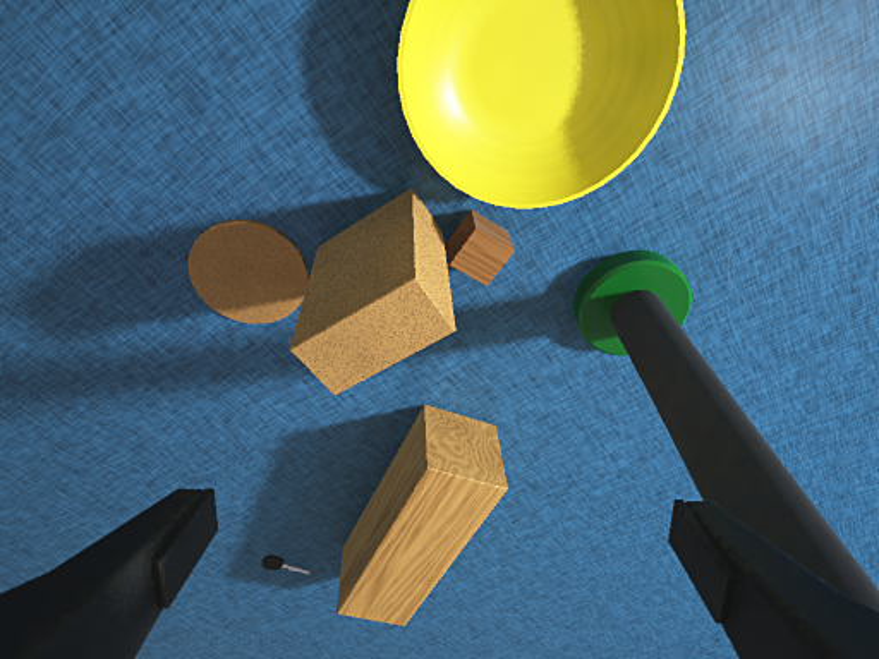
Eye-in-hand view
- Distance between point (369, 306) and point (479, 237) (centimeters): 12.0 centimetres
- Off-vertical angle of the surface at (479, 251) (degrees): 90°
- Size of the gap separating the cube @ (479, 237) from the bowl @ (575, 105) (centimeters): 2.0 centimetres
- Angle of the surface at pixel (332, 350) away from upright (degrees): 90°
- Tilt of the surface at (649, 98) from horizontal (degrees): 51°
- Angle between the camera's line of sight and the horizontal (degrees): 56°
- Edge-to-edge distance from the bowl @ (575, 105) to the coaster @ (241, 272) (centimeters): 12.6 centimetres
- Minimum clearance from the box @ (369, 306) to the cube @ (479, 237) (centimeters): 0.8 centimetres
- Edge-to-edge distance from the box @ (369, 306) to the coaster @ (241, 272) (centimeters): 1.4 centimetres
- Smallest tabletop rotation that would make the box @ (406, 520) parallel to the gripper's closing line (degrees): 66°
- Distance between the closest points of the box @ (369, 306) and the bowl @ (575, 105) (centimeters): 2.7 centimetres
